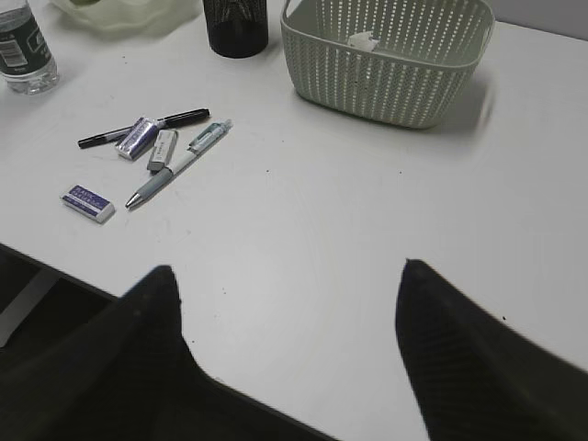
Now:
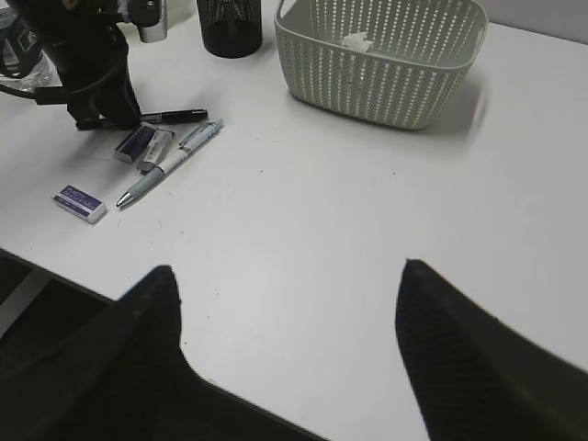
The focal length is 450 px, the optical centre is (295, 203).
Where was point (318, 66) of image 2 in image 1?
[324, 66]
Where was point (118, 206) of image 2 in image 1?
[127, 206]
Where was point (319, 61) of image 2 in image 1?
[325, 60]
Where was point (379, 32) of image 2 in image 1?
[385, 31]
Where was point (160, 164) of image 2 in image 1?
[169, 165]
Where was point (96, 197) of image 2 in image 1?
[103, 197]
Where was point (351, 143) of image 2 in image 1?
[357, 143]
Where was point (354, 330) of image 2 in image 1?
[361, 329]
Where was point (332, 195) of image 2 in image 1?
[338, 194]
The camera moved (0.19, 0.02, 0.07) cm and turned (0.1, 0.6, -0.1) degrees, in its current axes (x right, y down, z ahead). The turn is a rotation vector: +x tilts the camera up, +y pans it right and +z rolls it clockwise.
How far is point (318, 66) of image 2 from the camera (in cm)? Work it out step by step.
In image 1: (324, 66)
Lens distortion: small
Corrected for the turn = (324, 66) rotated by (-0.1, -0.6, 0.1) degrees = (319, 67)
Shift in x = 319 - 318 = 1 px, too small to triangulate
Estimated depth ≈ 45.2 cm
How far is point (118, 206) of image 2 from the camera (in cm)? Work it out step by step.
In image 1: (127, 206)
Lens distortion: small
Corrected for the turn = (127, 206) rotated by (-0.1, -0.6, 0.1) degrees = (122, 207)
Shift in x = 122 - 118 = 4 px, too small to triangulate
Estimated depth ≈ 41.1 cm
